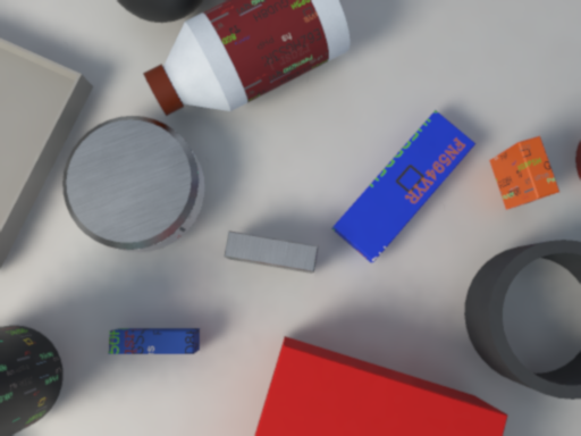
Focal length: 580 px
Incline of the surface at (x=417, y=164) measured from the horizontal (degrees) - 0 degrees
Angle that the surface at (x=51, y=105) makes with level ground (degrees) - 0 degrees
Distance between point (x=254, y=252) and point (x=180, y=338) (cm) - 7.0 cm
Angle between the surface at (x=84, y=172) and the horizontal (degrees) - 0 degrees
